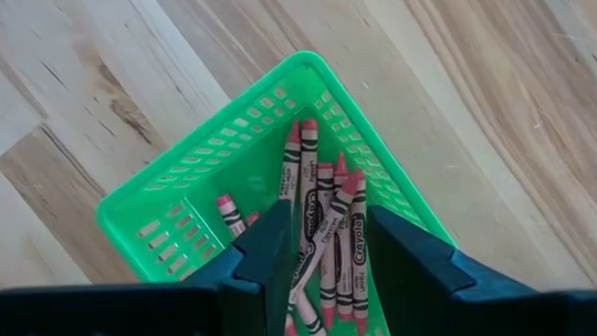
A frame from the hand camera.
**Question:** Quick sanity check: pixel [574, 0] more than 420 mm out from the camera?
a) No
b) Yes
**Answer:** a) No

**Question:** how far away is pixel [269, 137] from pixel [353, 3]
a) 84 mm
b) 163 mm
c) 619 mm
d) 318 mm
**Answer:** a) 84 mm

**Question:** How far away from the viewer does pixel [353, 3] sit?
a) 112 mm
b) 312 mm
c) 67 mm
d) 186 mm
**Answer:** d) 186 mm

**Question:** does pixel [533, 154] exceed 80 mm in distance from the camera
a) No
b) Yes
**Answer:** b) Yes

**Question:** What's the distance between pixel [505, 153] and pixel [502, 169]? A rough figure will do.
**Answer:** 9 mm.

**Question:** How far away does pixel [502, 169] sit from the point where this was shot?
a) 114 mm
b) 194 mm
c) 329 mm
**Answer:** b) 194 mm

